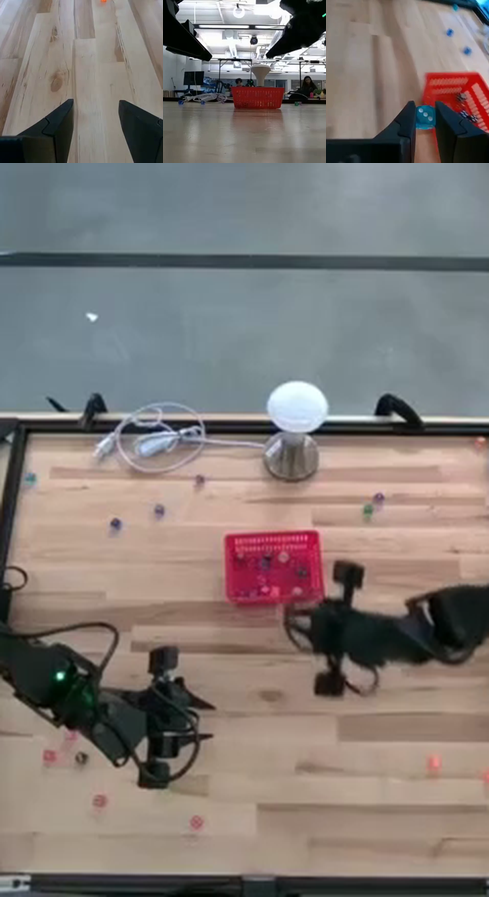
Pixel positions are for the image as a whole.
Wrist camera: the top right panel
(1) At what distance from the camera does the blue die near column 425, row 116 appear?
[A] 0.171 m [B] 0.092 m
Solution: B
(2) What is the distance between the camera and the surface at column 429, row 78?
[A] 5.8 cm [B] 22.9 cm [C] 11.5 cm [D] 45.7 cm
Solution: B
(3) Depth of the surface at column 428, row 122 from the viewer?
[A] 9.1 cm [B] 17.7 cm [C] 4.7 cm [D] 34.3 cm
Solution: A
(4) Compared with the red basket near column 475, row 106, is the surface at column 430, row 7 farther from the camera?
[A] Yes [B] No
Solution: A
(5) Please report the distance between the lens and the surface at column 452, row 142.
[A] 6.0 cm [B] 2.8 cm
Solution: A
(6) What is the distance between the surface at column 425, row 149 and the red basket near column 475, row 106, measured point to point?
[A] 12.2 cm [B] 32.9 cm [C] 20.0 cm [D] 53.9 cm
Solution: A
